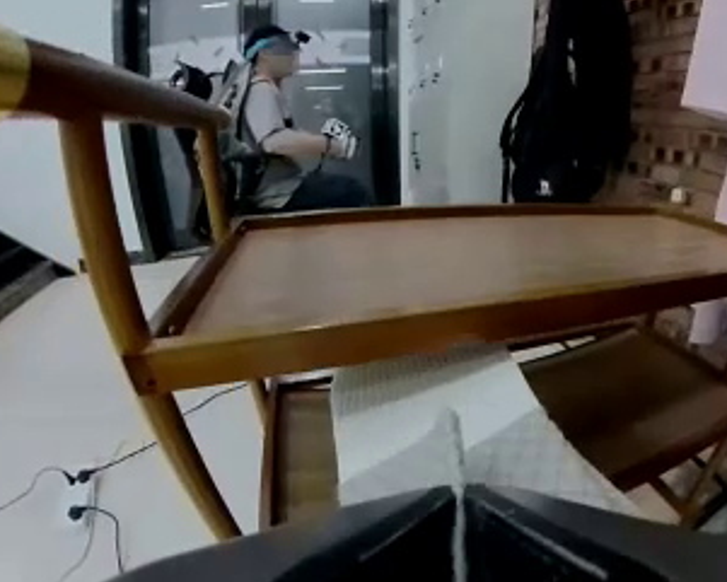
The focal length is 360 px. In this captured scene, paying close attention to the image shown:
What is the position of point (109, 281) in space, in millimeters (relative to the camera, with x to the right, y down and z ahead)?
(-121, -6, 165)

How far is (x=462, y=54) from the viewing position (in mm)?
1508

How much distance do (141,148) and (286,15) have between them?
1.35 m

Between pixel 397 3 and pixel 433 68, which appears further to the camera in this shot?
pixel 397 3

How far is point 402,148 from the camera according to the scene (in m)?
2.62

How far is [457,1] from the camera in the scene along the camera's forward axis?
1460 mm

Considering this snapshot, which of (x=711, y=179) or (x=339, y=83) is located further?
(x=339, y=83)

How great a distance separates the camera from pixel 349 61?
97.29 inches

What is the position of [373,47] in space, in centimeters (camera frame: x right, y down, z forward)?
(0.3, -177.6, 244.2)

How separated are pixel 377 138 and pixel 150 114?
2713mm

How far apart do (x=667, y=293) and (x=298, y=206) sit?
5.221ft

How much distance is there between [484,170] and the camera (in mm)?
1718

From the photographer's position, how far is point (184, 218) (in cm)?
275.4

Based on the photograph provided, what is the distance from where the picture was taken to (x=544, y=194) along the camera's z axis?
110.2cm

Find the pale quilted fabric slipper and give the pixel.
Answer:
(445, 428)

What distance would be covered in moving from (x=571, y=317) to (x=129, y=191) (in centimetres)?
298.4

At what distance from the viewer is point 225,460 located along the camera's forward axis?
97.3 centimetres
